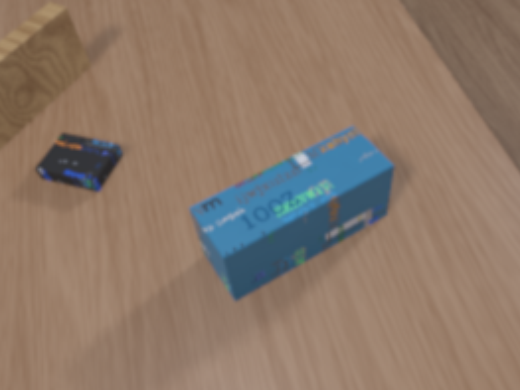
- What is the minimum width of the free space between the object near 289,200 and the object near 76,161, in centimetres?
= 10.9
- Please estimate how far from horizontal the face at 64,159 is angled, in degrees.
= 0
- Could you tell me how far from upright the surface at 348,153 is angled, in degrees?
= 90
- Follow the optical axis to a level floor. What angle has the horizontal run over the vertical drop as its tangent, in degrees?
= 40
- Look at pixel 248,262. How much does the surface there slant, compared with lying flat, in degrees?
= 90
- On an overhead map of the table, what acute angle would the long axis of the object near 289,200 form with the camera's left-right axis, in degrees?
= 30
